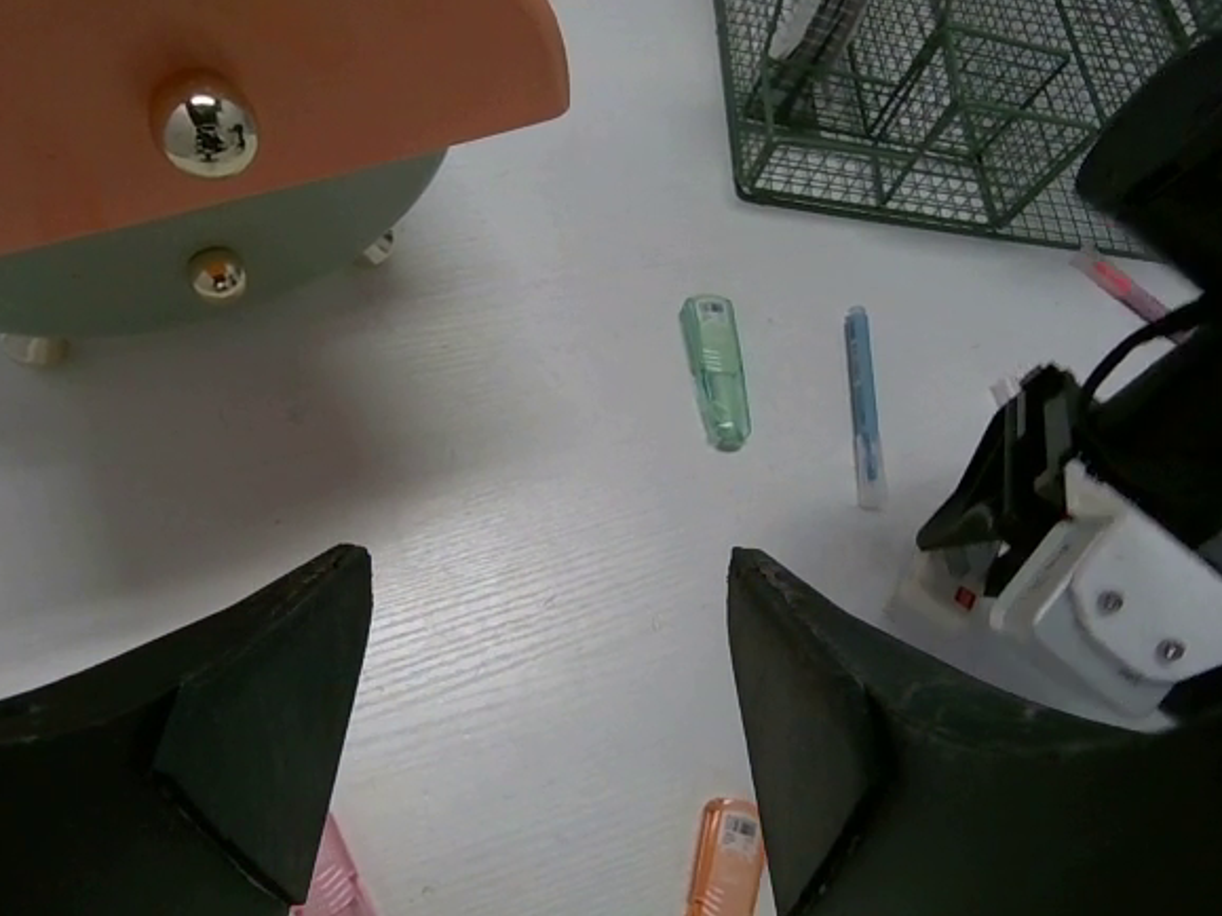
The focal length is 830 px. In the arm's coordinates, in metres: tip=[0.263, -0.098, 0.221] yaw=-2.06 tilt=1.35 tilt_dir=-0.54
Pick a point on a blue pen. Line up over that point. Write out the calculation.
Blue pen: at (870, 469)
Going straight down, the gripper lands at: (447, 738)
Gap right in the picture ≈ 0.206 m
Gap up in the picture ≈ 0.140 m
Picture right, in the arm's axes = (cos(yaw), sin(yaw)) = (cos(-2.06), sin(-2.06)) = (-0.470, -0.883)
Picture up, in the arm's axes = (-sin(yaw), cos(yaw)) = (0.883, -0.470)
Move = gap right × picture right + gap up × picture up = 0.206 × (-0.470, -0.883) + 0.140 × (0.883, -0.470) = (0.027, -0.248) m
Goal = tip + move = (0.263, -0.098) + (0.027, -0.248) = (0.290, -0.346) m
Distance to move = √(0.027² + (-0.248)²) = 0.249 m
Lined up already (within 0.02 m)? 0.249 ≥ 0.02, so no
